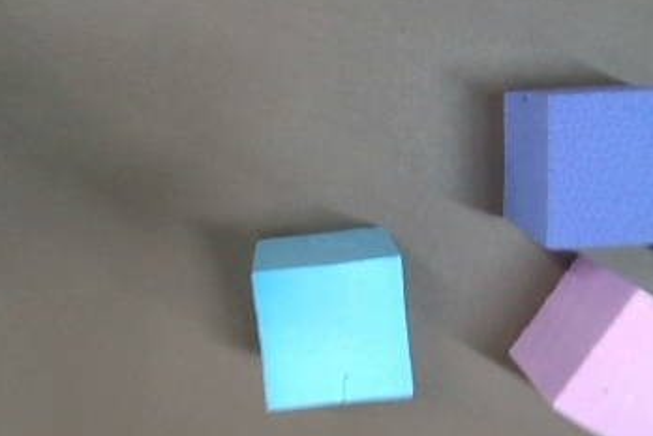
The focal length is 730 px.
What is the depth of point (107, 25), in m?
0.331
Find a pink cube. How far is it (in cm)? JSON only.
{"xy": [623, 367], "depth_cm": 29.5}
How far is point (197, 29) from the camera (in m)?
0.330
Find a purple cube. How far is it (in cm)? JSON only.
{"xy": [603, 160], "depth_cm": 27.9}
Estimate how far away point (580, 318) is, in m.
0.314
